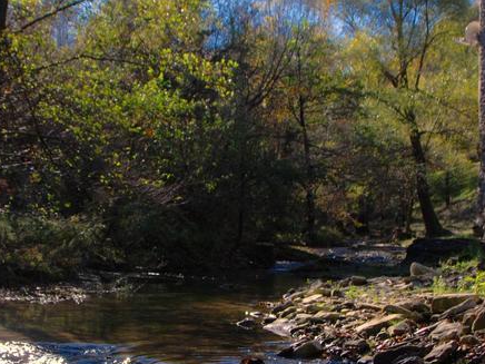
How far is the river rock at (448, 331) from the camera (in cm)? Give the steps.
Endpoints: (429, 333), (464, 328)
Physical size ≈ 35.6 cm
Size in the image = √((464 - 429)² + (333 - 328)²) = 35 px
Focal length ≈ 750 px
Distance = focal length × physical size / size in the image = 750 × 35.6 / 35 = 762.9 cm
